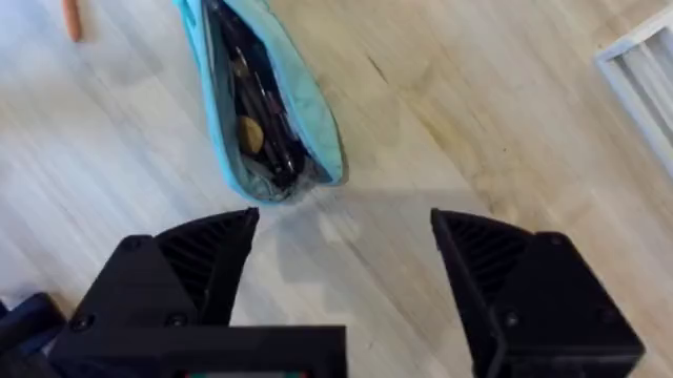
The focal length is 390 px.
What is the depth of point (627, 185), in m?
0.394
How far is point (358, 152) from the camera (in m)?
0.391
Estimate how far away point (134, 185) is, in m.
0.390
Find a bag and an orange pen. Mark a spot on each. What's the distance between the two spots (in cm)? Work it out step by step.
Bag: pixel (263, 105), depth ≈ 35.4 cm
Orange pen: pixel (72, 19), depth ≈ 38.3 cm
Difference in the image plane ≈ 21.7 cm
Depth difference = 38.3 - 35.4 = 2.9 cm
Distance = sqrt(difference in the image plane^2 + depth difference^2) = sqrt(21.7^2 + 2.9^2) = 21.9 cm
